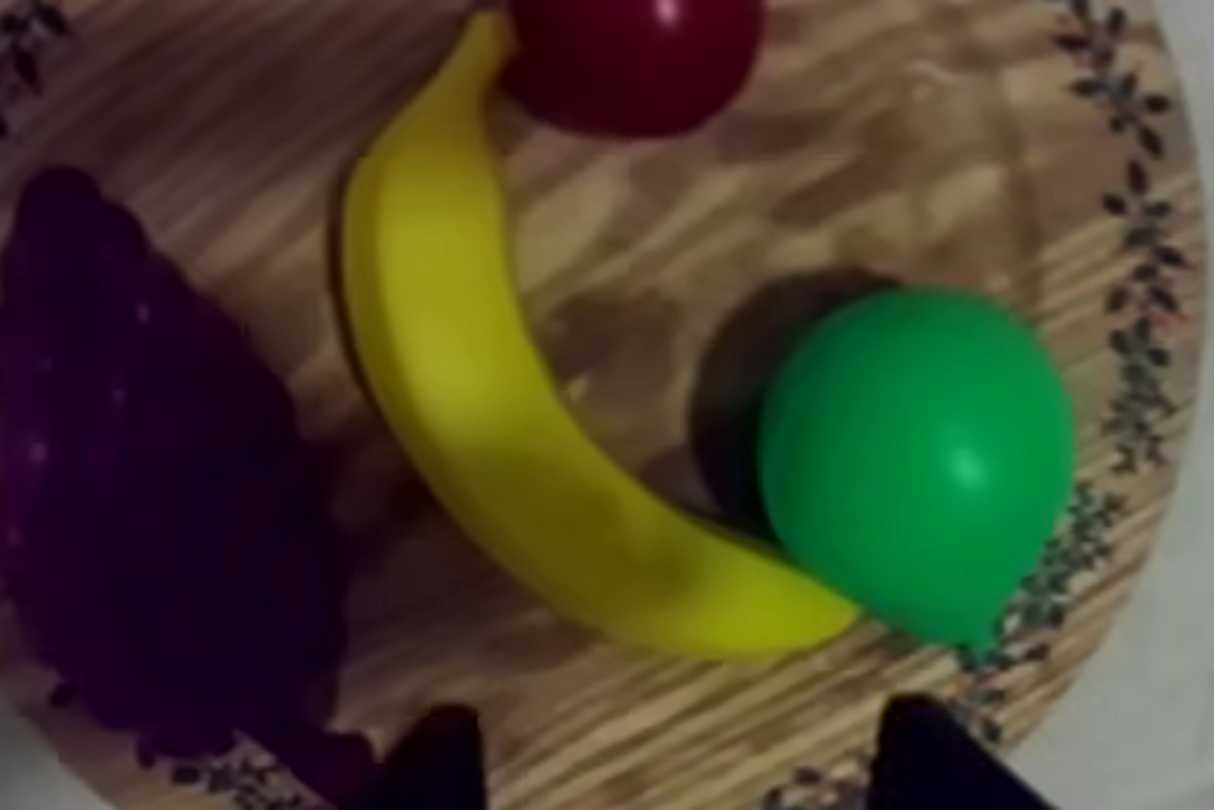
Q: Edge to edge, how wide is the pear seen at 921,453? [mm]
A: 65 mm.
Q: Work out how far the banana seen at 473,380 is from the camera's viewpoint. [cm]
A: 20.9 cm.
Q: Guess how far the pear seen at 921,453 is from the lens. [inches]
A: 8.2 in.
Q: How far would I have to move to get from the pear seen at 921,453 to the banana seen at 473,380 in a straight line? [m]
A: 0.086 m.
